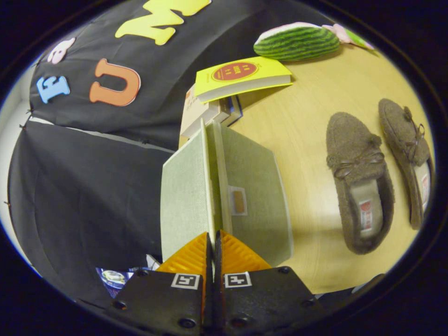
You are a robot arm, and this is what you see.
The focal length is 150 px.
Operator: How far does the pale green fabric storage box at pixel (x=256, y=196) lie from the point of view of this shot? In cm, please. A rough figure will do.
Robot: about 22 cm
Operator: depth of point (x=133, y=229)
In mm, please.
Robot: about 853 mm
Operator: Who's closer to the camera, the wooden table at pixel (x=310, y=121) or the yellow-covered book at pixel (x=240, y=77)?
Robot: the wooden table
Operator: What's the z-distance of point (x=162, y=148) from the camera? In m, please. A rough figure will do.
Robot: about 1.10 m
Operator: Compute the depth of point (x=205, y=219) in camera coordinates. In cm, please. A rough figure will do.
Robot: about 15 cm
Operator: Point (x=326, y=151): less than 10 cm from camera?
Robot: no
